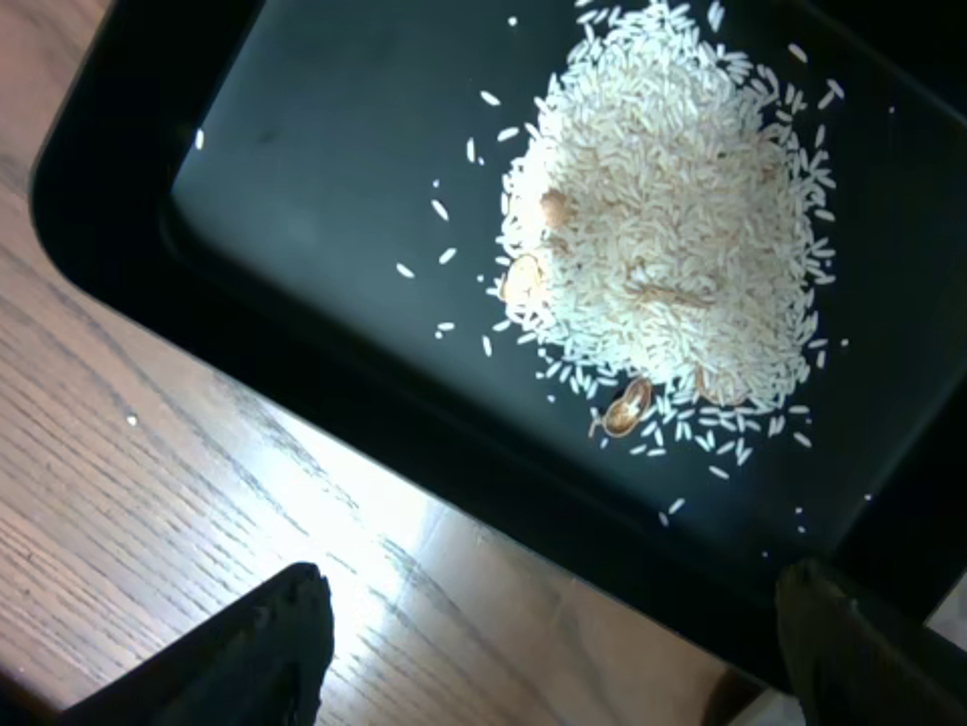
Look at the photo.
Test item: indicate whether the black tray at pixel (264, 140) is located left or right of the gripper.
Left.
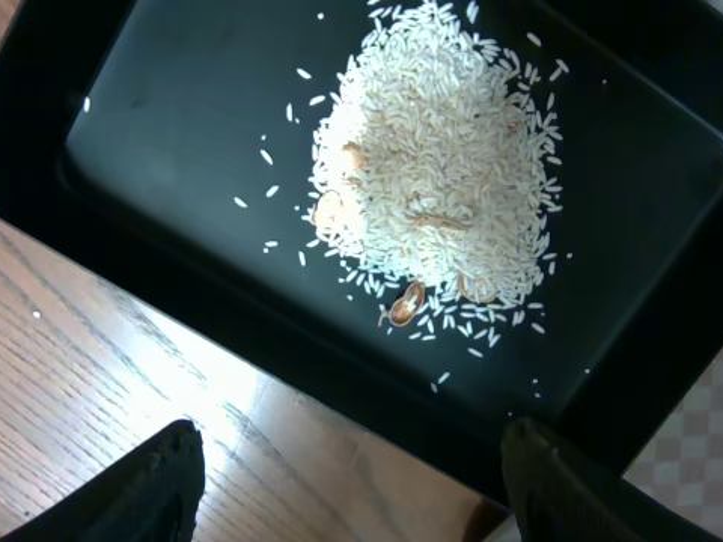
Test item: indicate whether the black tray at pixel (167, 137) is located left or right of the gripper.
Left.
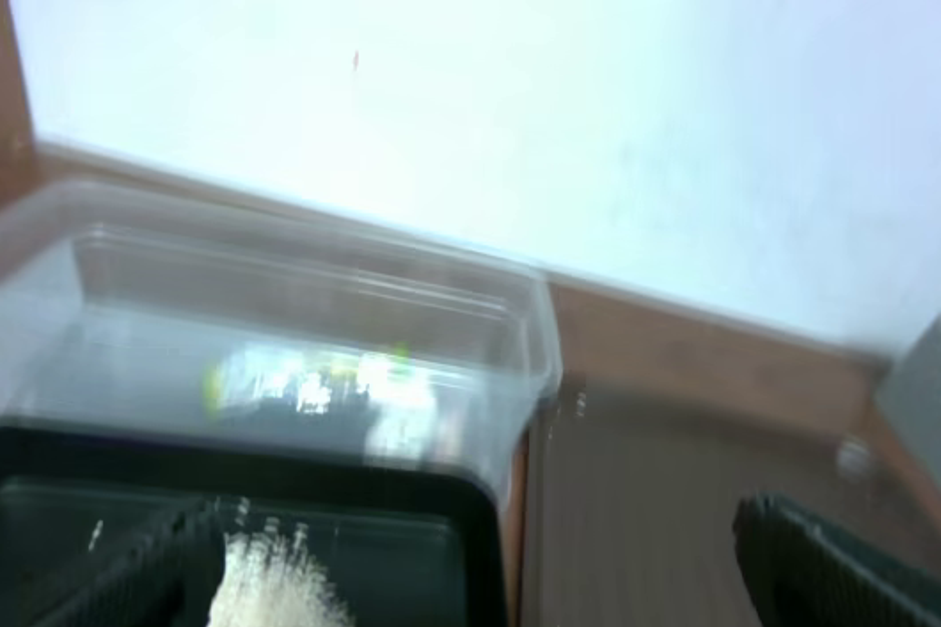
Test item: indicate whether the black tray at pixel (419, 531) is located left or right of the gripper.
Left.
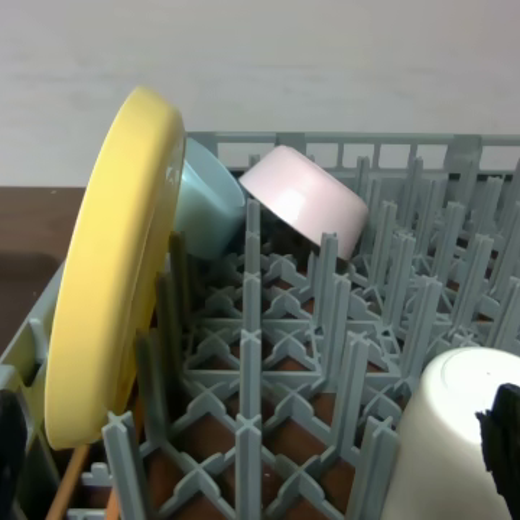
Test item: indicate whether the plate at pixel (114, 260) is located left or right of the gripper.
Left.
